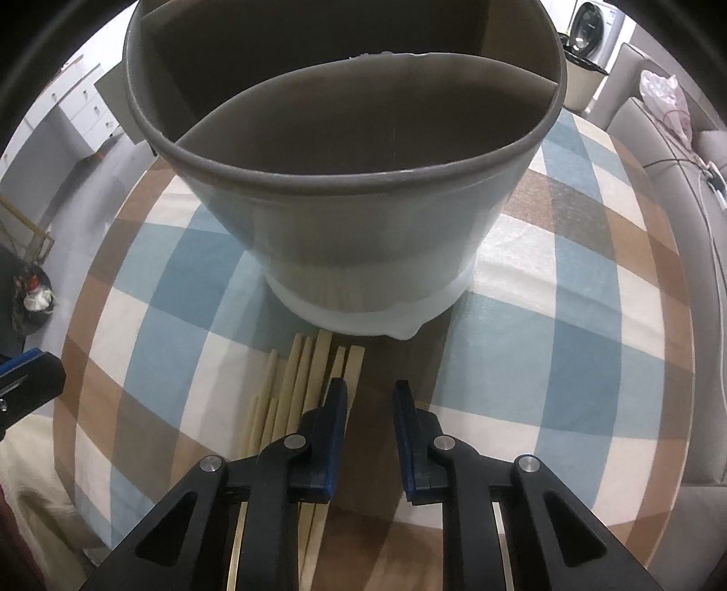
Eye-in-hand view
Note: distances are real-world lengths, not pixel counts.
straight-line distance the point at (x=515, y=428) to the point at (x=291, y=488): 11 centimeters.
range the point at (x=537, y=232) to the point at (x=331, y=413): 16 centimeters.
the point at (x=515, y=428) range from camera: 12 centimeters.
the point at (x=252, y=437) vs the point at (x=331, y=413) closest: The point at (x=331, y=413).
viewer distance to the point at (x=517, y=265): 15 centimeters.
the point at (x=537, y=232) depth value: 15 centimeters.
